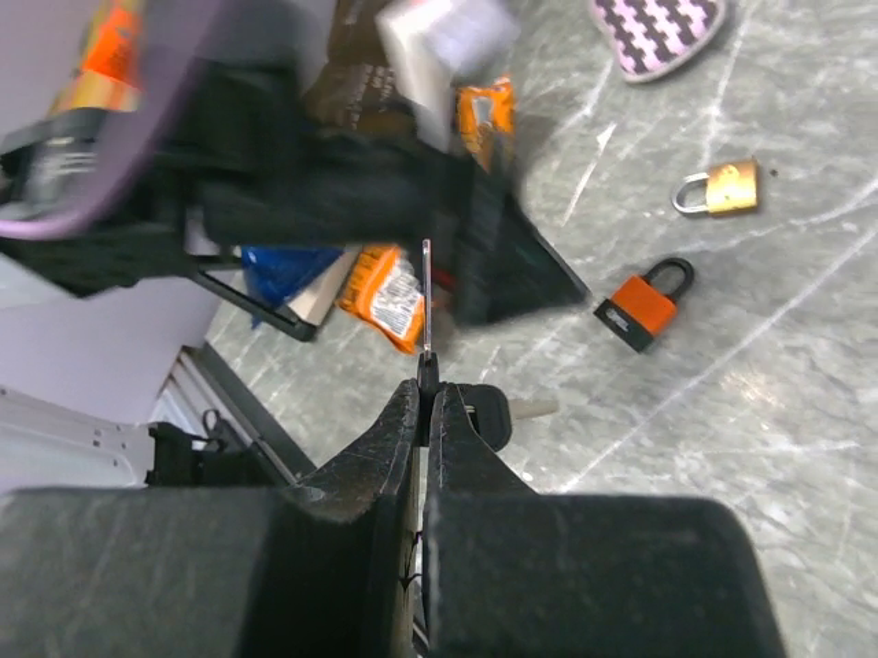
How wide is the small orange-red padlock at [638, 311], for grasping purposes? Answer: 4.1 cm
Camera-wise, the small brass padlock at [730, 184] or the key at [491, 410], which is closer? Answer: the key
Let me know the depth of the small orange-red padlock at [638, 311]. Answer: 38.4 cm
